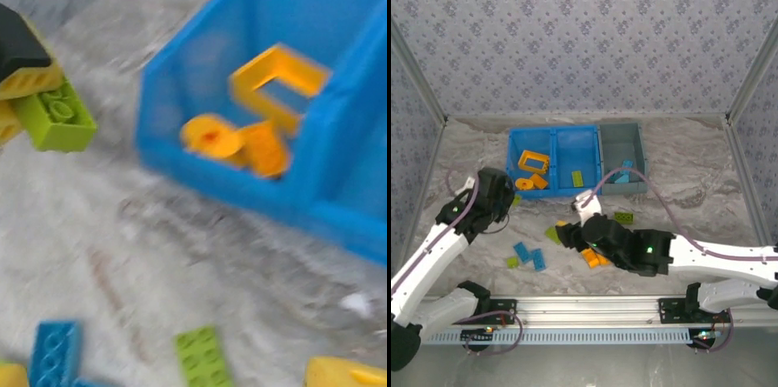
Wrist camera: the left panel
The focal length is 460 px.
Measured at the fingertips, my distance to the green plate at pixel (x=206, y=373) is 24.8 cm.
